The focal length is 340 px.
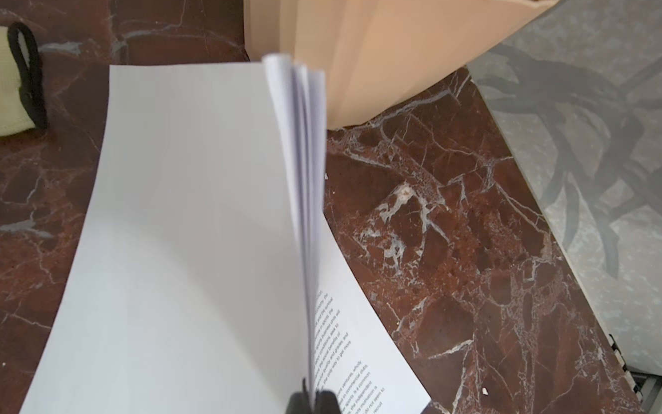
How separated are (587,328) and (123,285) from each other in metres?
0.501

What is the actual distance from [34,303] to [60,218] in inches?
2.10

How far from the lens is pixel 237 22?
1.015 ft

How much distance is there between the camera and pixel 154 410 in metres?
0.213

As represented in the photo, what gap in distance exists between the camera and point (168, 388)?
21.8 centimetres

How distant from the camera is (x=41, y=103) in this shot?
22.5 centimetres

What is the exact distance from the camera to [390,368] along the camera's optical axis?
0.976ft

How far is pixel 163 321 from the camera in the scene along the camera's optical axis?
8.89 inches

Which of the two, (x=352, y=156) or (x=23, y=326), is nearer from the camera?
(x=23, y=326)

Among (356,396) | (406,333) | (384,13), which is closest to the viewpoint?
(384,13)

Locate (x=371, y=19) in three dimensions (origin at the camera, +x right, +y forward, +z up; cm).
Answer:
(2.0, 17.8, 9.0)

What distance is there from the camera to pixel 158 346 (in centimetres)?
22.2

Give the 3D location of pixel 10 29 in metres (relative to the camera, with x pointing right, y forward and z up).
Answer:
(-0.212, 0.215, 0.109)

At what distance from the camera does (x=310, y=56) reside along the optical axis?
0.732 ft

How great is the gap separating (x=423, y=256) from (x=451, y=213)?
6.2 centimetres

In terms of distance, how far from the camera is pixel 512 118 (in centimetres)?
49.0

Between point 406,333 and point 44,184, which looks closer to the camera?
point 44,184

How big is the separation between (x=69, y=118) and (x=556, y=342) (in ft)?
1.684

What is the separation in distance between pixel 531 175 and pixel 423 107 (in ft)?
0.737

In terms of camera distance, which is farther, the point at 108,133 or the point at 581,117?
the point at 581,117

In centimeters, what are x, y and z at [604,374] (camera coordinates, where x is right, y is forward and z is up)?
(32.5, 41.4, -18.8)

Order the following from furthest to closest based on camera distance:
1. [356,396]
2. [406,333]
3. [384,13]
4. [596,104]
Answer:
[596,104] → [406,333] → [356,396] → [384,13]

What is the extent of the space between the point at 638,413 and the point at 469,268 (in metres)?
0.295
